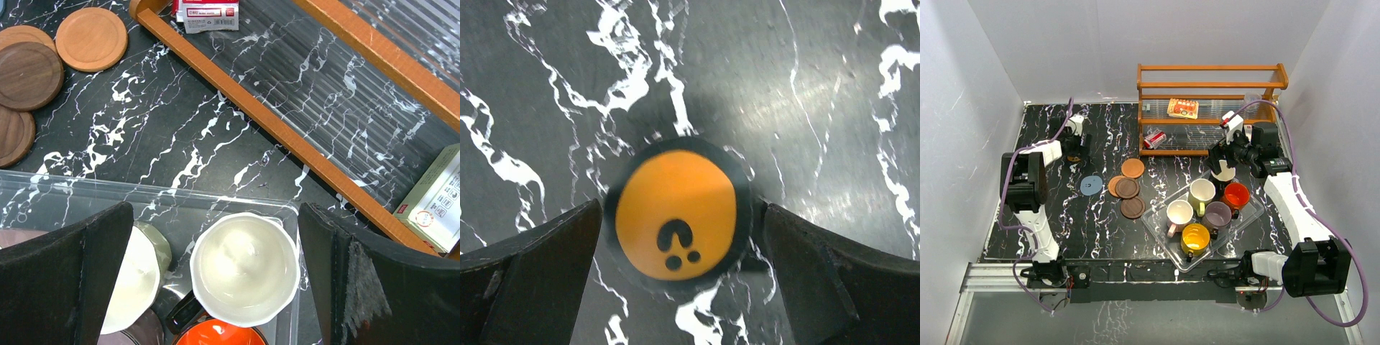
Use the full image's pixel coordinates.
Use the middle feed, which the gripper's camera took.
Teleop here, how wide is the orange coaster @ 675,208 so I can set the jaws?
[A] 0.262 metres
[B] 0.081 metres
[C] 0.120 metres
[D] 0.177 metres
B
depth from camera for the orange coaster @ 675,208
[A] 0.031 metres
[B] 0.052 metres
[C] 0.155 metres
[D] 0.090 metres
C
